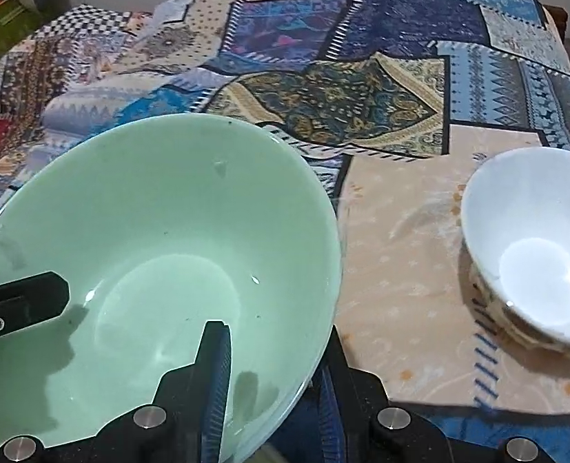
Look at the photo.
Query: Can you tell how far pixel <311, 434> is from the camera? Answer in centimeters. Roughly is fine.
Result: 18
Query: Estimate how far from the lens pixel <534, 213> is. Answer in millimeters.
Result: 240
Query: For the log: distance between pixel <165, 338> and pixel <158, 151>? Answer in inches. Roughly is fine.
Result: 3
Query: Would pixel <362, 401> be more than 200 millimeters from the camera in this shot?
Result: No.
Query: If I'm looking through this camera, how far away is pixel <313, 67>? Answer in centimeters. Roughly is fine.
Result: 45
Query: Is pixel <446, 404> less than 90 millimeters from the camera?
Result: No.
